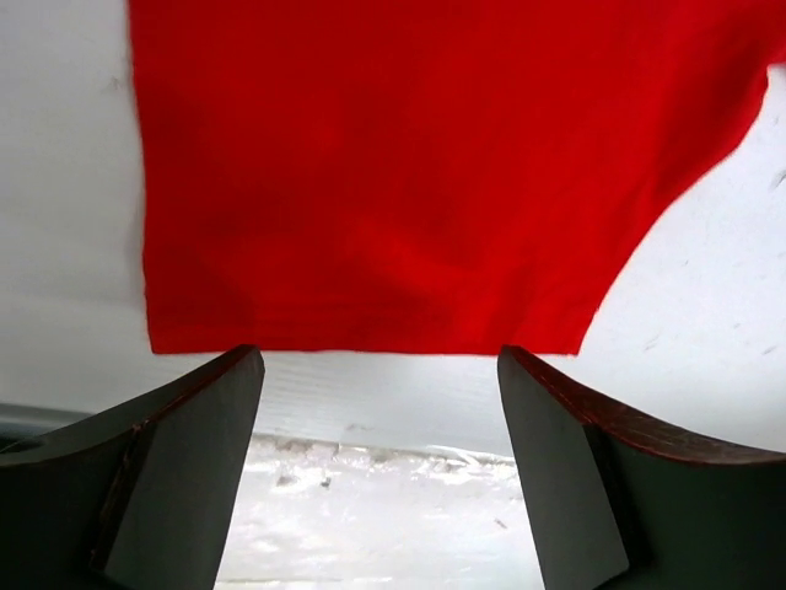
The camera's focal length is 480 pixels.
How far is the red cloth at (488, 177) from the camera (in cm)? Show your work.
True span ≈ 17.1 cm
Edges: (146, 177), (698, 177)
Span in pixels = 698 − 146 = 552 px
Distance from the camera = focal length × true span ÷ span in pixels = 480 × 17.1 ÷ 552 = 14.9 cm
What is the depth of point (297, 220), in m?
0.14
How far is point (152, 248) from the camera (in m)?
0.14
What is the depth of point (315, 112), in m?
0.12
